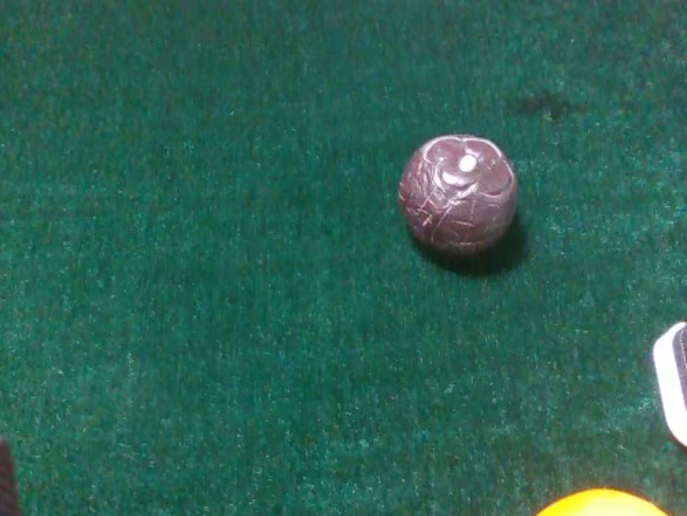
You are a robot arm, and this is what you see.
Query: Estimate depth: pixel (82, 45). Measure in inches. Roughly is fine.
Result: 20 inches.
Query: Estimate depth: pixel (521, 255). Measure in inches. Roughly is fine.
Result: 17 inches.
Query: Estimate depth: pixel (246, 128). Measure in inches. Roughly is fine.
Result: 19 inches.
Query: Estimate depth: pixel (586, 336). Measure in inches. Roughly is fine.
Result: 16 inches.
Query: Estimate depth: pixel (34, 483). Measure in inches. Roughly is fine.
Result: 4 inches.
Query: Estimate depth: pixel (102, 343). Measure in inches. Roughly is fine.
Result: 15 inches.
